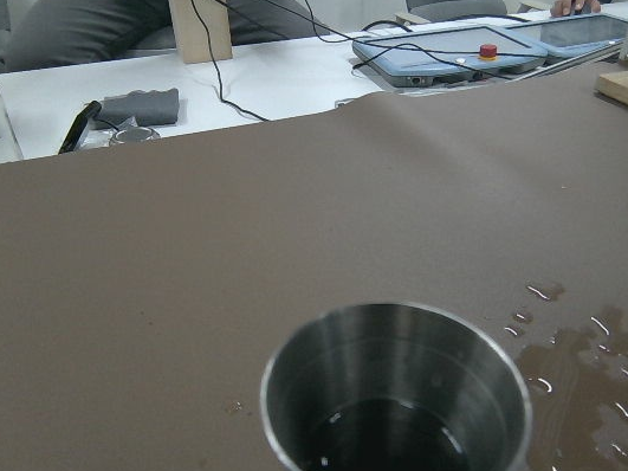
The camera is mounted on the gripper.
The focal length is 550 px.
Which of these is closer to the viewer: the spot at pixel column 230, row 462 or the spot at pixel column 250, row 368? the spot at pixel column 230, row 462
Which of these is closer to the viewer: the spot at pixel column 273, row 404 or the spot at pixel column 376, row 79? the spot at pixel column 273, row 404
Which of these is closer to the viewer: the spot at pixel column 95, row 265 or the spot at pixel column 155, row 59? the spot at pixel column 95, row 265
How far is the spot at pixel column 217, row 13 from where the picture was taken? approx. 99.2 centimetres
